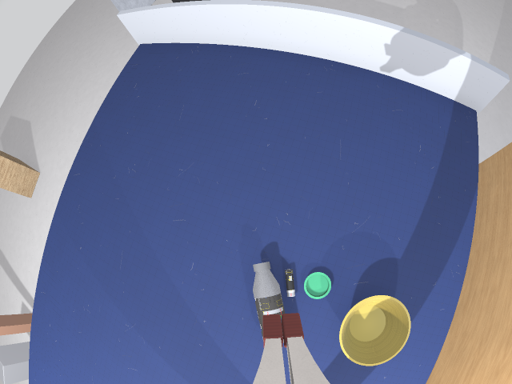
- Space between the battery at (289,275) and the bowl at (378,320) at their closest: 10.0 centimeters
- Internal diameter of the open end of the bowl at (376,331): 12.1 centimeters
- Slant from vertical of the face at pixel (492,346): 0°
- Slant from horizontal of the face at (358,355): 69°
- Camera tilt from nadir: 18°
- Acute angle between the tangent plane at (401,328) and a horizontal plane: 69°
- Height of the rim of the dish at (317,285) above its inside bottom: 0.8 centimeters
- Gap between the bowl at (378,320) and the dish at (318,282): 5.3 centimeters
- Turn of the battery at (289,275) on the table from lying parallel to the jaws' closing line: 87°
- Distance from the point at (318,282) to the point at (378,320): 14.1 centimeters
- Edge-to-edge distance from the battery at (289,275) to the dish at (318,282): 1.7 centimeters
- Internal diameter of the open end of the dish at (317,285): 4.2 centimeters
